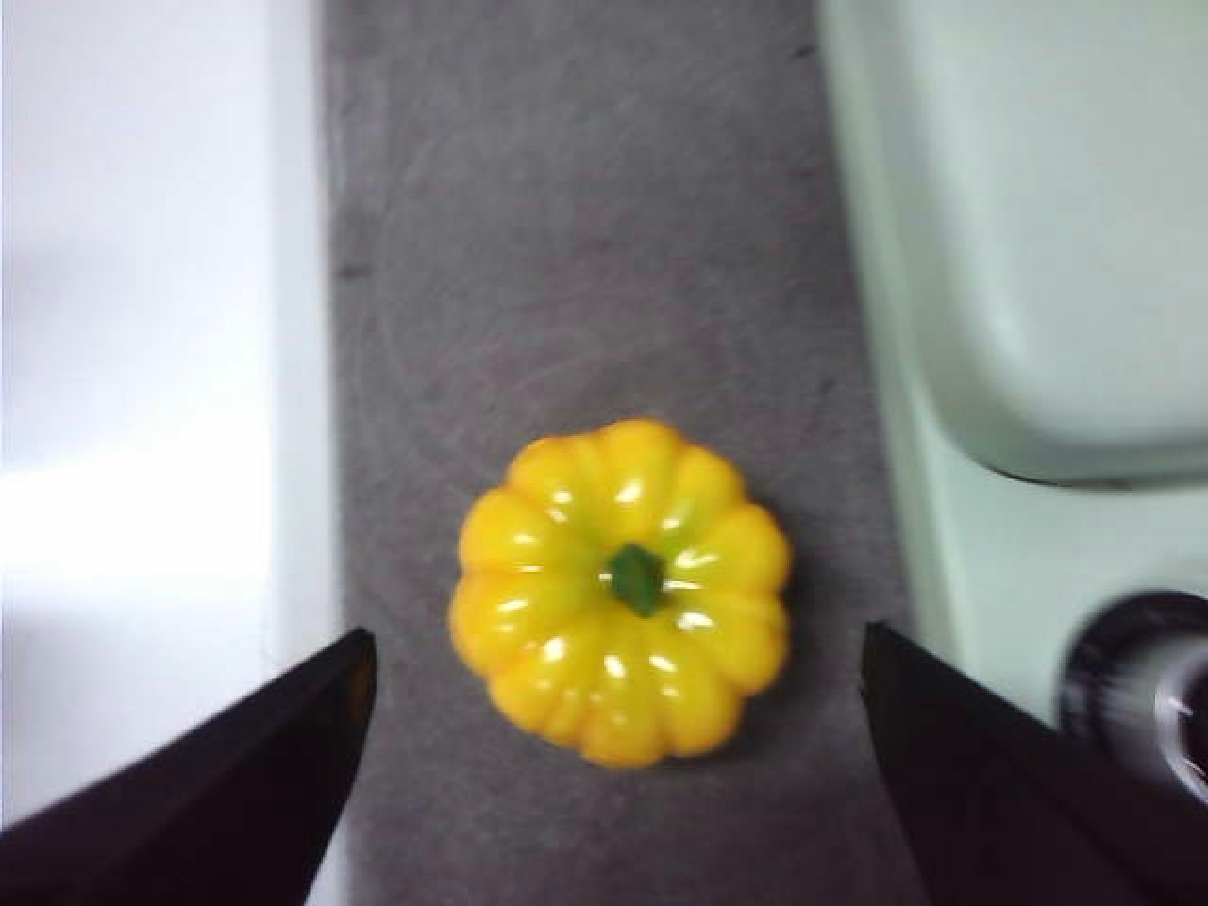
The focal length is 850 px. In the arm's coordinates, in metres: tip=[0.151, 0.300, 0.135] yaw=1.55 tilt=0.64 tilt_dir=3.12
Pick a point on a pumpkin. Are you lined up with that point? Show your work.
Pumpkin: pixel (623, 591)
Spot straight below the gripper: (620, 664)
Gap right in the image ≈ 0.001 m
Gap up in the image ≈ 0.014 m
Image right, in the arm's axes = (cos(yaw), sin(yaw)) = (cos(1.55), sin(1.55)) = (0.021, 1.000)
Image up, in the arm's axes = (-sin(yaw), cos(yaw)) = (-1.000, 0.021)
Move = gap right × image right + gap up × image up = 0.001 × (0.021, 1.000) + 0.014 × (-1.000, 0.021) = (-0.014, 0.001) m
Target = tip + move = (0.151, 0.300) + (-0.014, 0.001) = (0.137, 0.301) m
Length of the move = √((-0.014)² + 0.001²) = 0.014 m
Lined up (within 0.02 m)? 0.014 < 0.02, so yes
